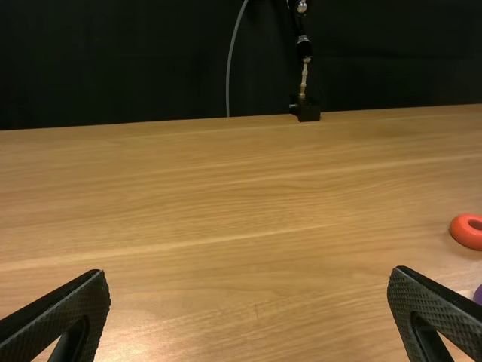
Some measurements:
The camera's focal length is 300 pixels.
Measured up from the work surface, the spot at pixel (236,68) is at 8 centimetres.
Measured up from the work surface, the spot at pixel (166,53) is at 11 centimetres.
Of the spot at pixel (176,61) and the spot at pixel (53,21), the spot at pixel (53,21) is higher.
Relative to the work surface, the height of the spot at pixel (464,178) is 0 centimetres.
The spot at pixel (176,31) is 15 centimetres above the work surface.
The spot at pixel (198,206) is 0 centimetres above the work surface.
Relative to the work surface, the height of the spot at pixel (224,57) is 10 centimetres.
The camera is 22 centimetres above the work surface.
